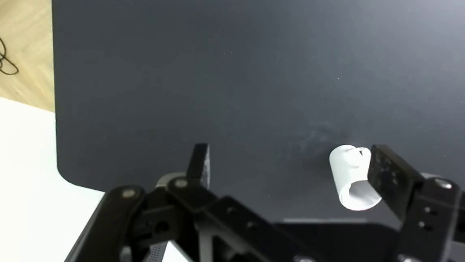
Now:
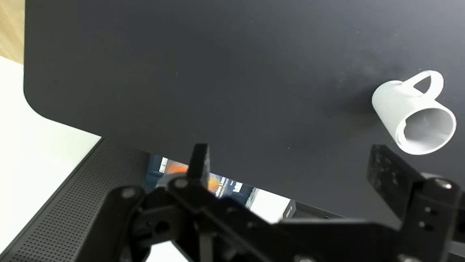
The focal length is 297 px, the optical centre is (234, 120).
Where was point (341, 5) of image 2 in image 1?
[295, 97]
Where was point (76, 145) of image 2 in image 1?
hidden
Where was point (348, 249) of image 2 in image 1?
on the gripper
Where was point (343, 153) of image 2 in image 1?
[313, 197]
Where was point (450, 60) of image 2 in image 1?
[386, 128]
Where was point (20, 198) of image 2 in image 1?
[55, 234]
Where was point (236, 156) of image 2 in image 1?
hidden
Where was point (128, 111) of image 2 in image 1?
[139, 177]
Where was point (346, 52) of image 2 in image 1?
[303, 128]
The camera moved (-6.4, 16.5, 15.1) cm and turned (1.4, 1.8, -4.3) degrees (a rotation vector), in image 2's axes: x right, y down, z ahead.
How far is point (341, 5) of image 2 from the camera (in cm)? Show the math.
In image 1: (295, 97)
Lens distortion: small
With the camera's turn undone = (295, 97) rotated by (-1.4, -1.8, 4.3) degrees = (287, 109)
Disparity in y = 109 - 5 = 104 px
Pixels from centre = 109 - 120 = -11 px
Depth = (focal length · move down - pixels from centre · move ahead) / disparity = (297 · 16.5 - (-11) · 15.1) / 104 = (4900.5 - (-166.1)) / 104 = 5066.6 / 104 = 48.7 cm
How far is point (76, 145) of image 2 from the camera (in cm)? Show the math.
In image 1: hidden, so can't triangulate
Depth by eye ≈ 122.9 cm
